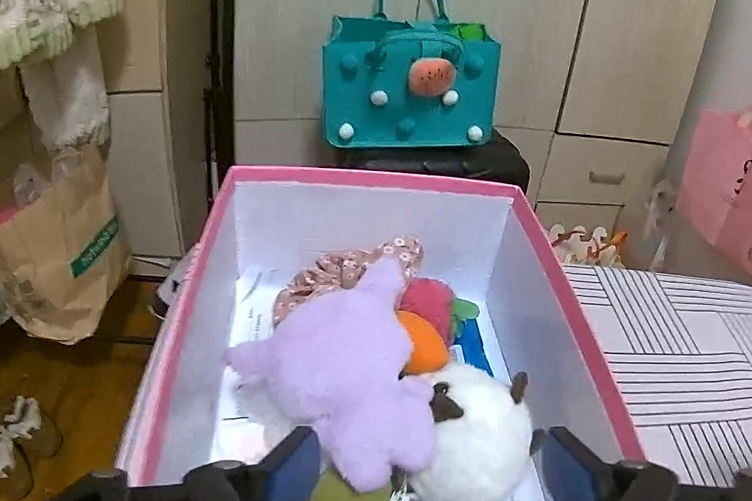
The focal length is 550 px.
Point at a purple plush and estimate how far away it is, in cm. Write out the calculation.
Pixel: (330, 364)
Endpoints: (306, 301), (399, 466)
Span in the image = √((399 - 306)² + (466 - 301)²) = 189 px
True span ≈ 9.7 cm
Depth = focal length · true span / span in the image = 550 · 9.7 / 189 = 28.2 cm
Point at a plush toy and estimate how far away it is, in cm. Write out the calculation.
Pixel: (482, 418)
Endpoints: (411, 489), (524, 473)
Span in the image = √((524 - 411)² + (489 - 473)²) = 114 px
True span ≈ 6.1 cm
Depth = focal length · true span / span in the image = 550 · 6.1 / 114 = 29.4 cm
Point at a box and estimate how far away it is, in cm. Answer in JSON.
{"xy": [272, 217], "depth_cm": 38.0}
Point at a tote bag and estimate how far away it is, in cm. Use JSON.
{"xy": [745, 171], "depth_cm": 95.6}
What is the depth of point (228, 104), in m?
1.028
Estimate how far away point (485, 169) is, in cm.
98.8
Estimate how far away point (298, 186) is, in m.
0.368
